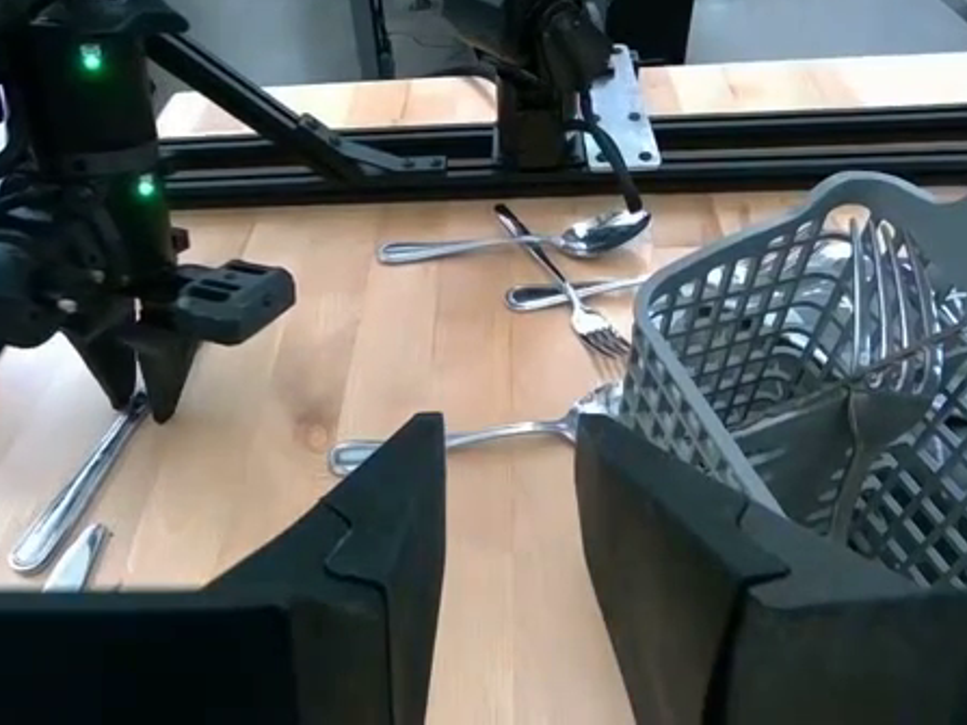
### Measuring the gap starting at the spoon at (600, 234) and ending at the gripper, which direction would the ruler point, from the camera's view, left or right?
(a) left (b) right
(a) left

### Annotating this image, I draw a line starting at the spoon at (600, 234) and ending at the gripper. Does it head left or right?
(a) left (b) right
(a) left

